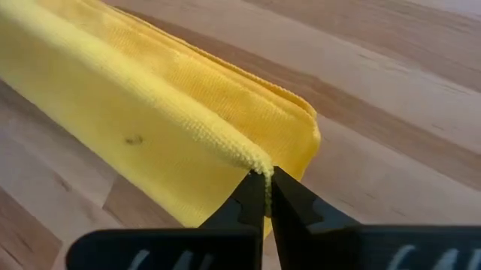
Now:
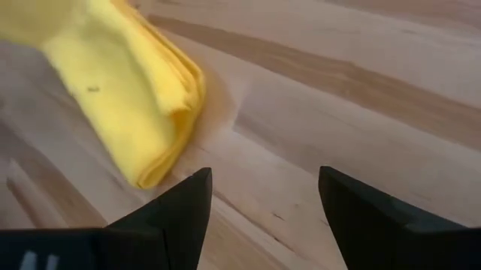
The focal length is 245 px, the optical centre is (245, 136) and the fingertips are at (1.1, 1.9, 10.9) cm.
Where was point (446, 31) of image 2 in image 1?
[391, 59]
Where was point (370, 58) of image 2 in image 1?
[332, 75]
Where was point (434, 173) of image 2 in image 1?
[379, 177]
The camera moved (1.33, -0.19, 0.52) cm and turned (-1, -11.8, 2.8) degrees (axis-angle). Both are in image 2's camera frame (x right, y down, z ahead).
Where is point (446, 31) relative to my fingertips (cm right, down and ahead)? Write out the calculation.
Match in image 1: (391, 59)
Lens distortion: small
Corrected for the turn = (391, 59) rotated by (1, 11.8, -2.8) degrees = (466, 31)
Shift in x = 466 - 446 = 20 px
Pixels from centre = 466 - 245 = 221 px
Depth = (focal length * move right - pixels from centre * move ahead) / shift = (245 * 1.33 - 221 * 0.52) / 20 = (325.85 - 114.92) / 20 = 210.93 / 20 = 10.5 cm
Right of the camera = (x - centre x) * depth / focal length = (446 - 245) * 10.5 / 245 = 8.6 cm
Down from the camera = (y - centre y) * depth / focal length = (31 - 136) * 10.5 / 245 = -4.5 cm
Offset = (right, down, depth) - fingertips = (8.6, -4.5, 10.5) - (1.1, 1.9, 10.9) = (7.5, -6.4, -0.4) cm
Between the fingers? no
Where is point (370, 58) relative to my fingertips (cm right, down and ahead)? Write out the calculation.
Match in image 1: (332, 75)
Lens distortion: small
Corrected for the turn = (332, 75) rotated by (1, 11.8, -2.8) degrees = (391, 58)
Shift in x = 391 - 370 = 21 px
Pixels from centre = 391 - 245 = 146 px
Depth = (focal length * move right - pixels from centre * move ahead) / shift = (245 * 1.33 - 146 * 0.52) / 21 = (325.85 - 75.92) / 21 = 249.93 / 21 = 11.9 cm
Right of the camera = (x - centre x) * depth / focal length = (370 - 245) * 11.9 / 245 = 6.1 cm
Down from the camera = (y - centre y) * depth / focal length = (58 - 136) * 11.9 / 245 = -3.8 cm
Offset = (right, down, depth) - fingertips = (6.1, -3.8, 11.9) - (1.1, 1.9, 10.9) = (5.0, -5.7, 1.0) cm
Between the fingers? no
